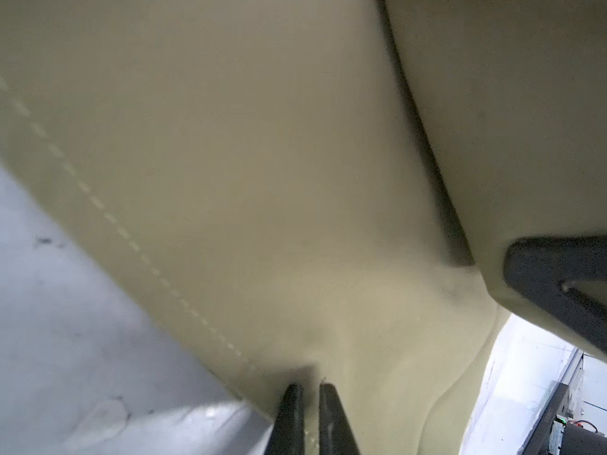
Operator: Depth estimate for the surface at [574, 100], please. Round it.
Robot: Approx. 7 cm
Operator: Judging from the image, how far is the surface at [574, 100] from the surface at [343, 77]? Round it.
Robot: Approx. 6 cm
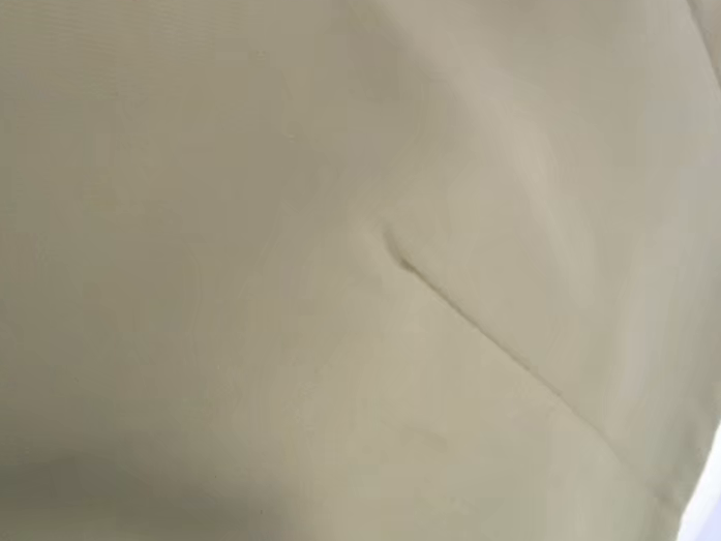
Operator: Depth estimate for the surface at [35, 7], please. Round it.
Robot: Approx. 7 cm
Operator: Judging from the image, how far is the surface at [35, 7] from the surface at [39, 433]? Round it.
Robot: Approx. 5 cm
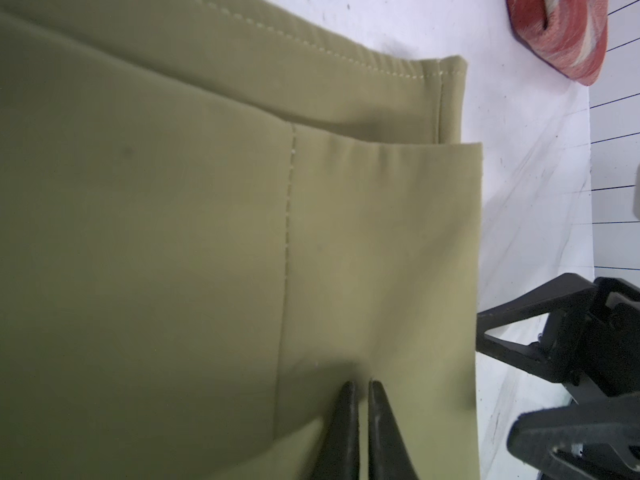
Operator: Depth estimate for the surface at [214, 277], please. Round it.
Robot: Approx. 7 cm
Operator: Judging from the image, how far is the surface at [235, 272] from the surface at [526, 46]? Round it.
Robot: Approx. 32 cm
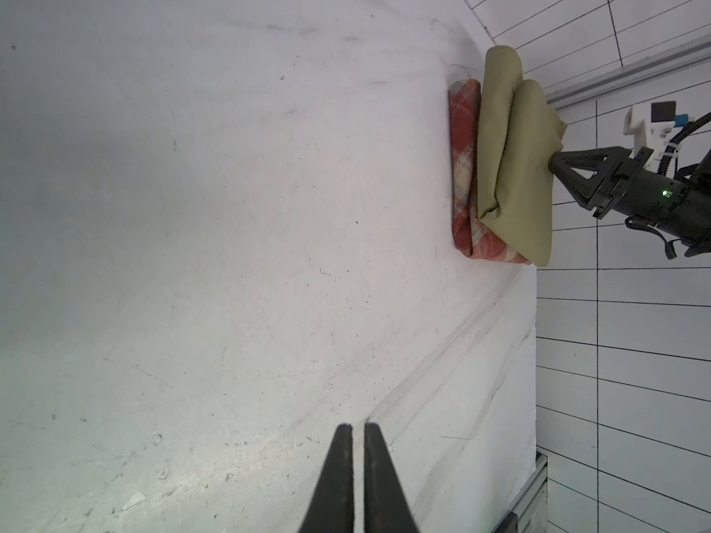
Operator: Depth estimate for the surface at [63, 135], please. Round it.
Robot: Approx. 13 cm
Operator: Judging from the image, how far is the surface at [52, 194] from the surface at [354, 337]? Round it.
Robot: Approx. 21 cm
